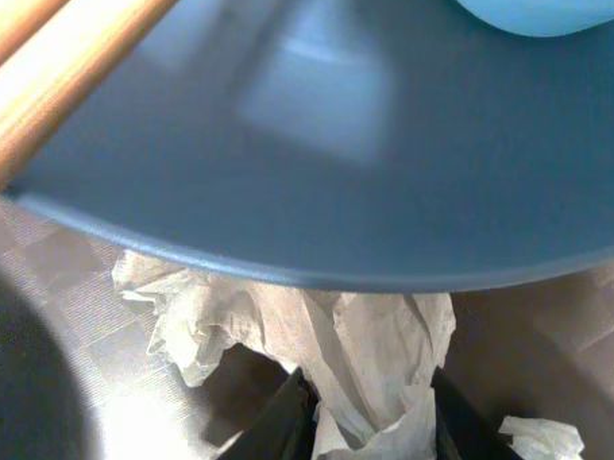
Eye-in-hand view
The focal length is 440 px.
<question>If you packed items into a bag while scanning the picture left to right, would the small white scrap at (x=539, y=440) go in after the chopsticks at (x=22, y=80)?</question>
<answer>yes</answer>
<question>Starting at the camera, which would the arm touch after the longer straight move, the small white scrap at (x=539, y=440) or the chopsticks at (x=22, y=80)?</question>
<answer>the small white scrap</answer>
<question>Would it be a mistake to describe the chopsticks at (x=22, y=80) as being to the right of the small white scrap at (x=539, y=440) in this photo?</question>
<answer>yes</answer>
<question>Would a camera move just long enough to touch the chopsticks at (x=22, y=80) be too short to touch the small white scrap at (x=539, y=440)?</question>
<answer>yes</answer>
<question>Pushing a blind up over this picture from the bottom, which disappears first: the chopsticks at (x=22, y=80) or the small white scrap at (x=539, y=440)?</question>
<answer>the small white scrap</answer>
